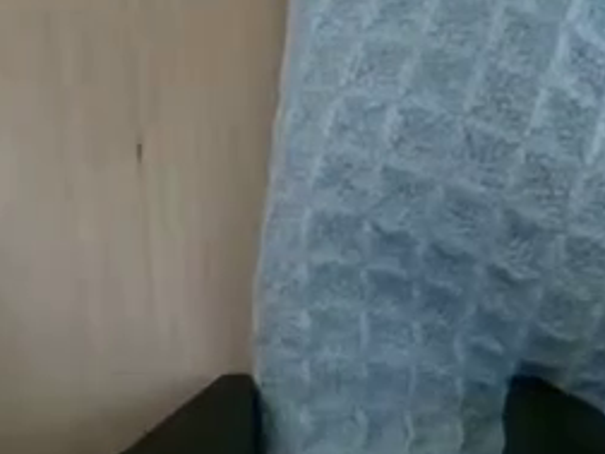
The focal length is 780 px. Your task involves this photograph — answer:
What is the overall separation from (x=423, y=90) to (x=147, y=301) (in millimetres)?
45

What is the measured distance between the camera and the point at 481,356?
98 millimetres

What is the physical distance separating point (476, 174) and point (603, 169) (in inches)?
0.62

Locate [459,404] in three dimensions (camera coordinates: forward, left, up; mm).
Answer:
(97, -20, -23)

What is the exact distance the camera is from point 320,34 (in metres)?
0.11

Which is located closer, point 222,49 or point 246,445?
point 246,445

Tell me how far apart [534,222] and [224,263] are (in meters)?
0.04

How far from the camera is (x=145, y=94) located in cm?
10.8

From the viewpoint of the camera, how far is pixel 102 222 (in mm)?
103

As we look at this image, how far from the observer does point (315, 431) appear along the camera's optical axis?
96mm

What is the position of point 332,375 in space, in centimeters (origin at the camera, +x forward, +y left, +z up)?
(9.7, -0.4, -1.9)

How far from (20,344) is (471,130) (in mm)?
61

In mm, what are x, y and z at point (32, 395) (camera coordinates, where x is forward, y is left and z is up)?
(95, 33, -21)

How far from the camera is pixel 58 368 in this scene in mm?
97

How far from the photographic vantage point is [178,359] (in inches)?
4.10

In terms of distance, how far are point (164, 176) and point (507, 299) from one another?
48mm

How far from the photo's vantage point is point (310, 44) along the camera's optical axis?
10.8cm

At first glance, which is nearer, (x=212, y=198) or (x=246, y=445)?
(x=246, y=445)

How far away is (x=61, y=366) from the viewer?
9.7cm

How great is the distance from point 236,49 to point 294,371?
0.05m
